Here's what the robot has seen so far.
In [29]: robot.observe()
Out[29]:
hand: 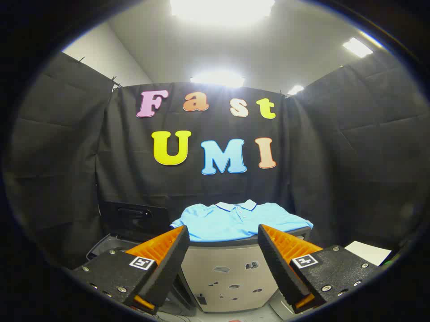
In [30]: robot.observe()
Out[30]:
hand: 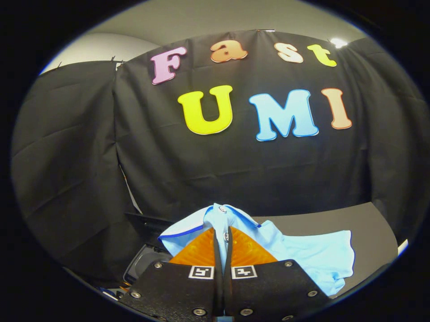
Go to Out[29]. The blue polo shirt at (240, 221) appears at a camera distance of 15.4 inches.
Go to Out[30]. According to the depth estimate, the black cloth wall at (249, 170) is 32.7 inches from the camera.
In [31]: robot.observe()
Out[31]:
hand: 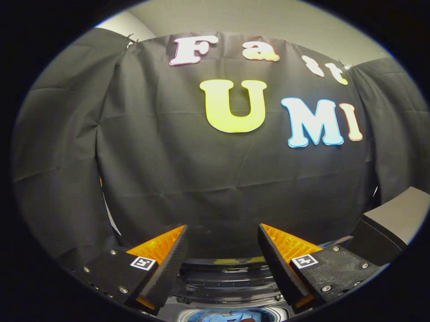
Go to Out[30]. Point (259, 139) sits 30.8 inches from the camera.
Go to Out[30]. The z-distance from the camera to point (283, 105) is 26.9 inches.
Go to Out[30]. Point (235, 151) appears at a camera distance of 32.6 inches.
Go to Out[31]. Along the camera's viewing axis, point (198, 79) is 24.3 inches out.
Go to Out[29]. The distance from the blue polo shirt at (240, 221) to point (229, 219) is 1.5 inches.
